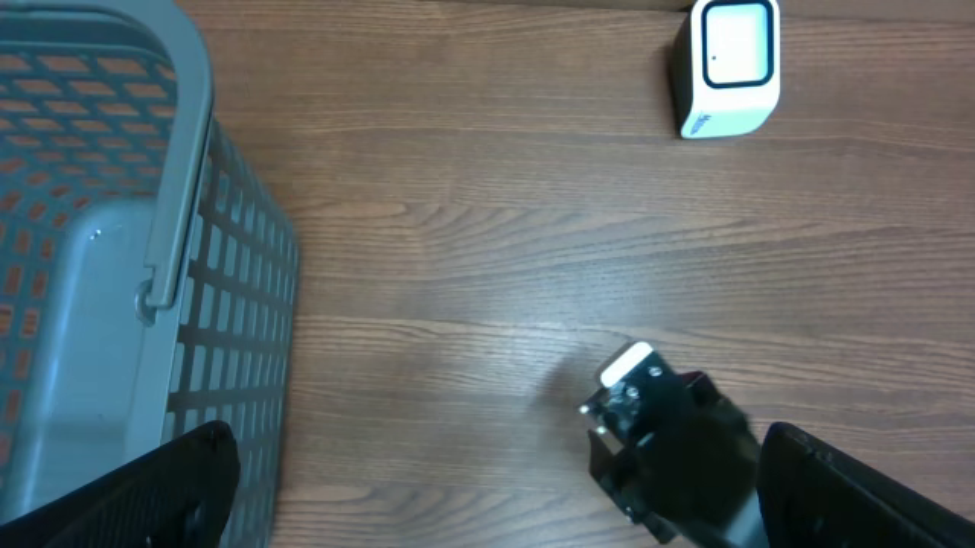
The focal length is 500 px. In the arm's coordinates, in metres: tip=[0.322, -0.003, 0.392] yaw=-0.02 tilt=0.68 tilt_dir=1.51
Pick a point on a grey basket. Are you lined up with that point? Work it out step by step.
Grey basket: pixel (150, 250)
Spot straight below the gripper: (474, 400)
Offset right in the picture ≈ -0.149 m
Offset up in the picture ≈ 0.070 m
Picture right, in the arm's axes = (cos(yaw), sin(yaw)) = (cos(-0.02), sin(-0.02)) = (1.000, -0.020)
Picture up, in the arm's axes = (-sin(yaw), cos(yaw)) = (0.020, 1.000)
Move = offset right * picture right + offset up * picture up = -0.149 * (1.000, -0.020) + 0.070 * (0.020, 1.000) = (-0.148, 0.073) m
Goal = tip + move = (0.322, -0.003) + (-0.148, 0.073) = (0.174, 0.070) m
Length of the move = sqrt((-0.148)^2 + 0.073^2) = 0.165 m
Lined up (within 0.02 m)? 0.165 >= 0.02, so no
